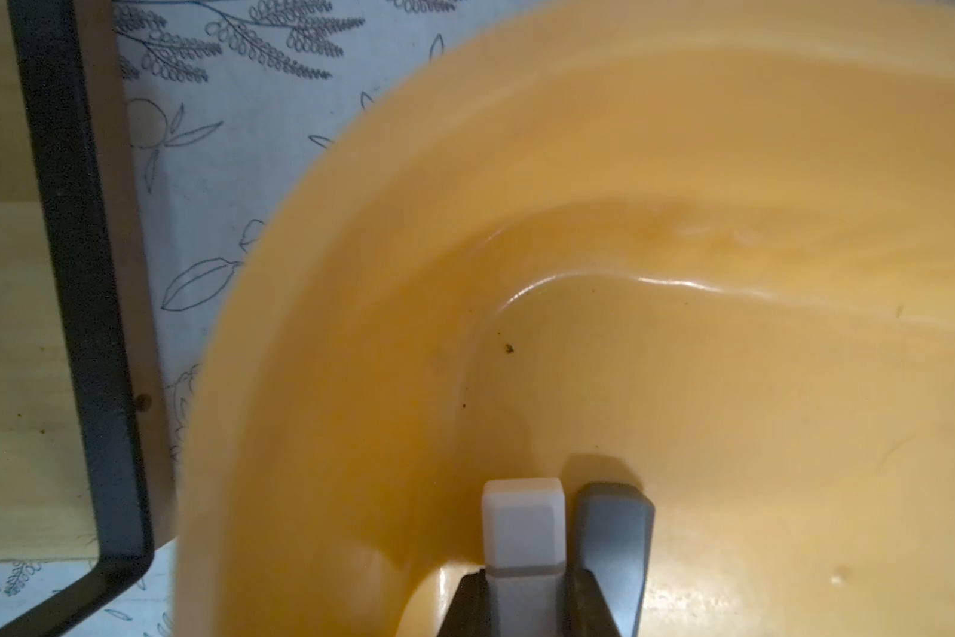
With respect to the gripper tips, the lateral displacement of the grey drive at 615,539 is 0.9 inches to the right.
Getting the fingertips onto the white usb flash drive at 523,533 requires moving 0.0 inches to the right, 0.9 inches up and 0.2 inches back.
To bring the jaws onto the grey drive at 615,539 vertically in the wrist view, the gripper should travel 0.4 inches up.
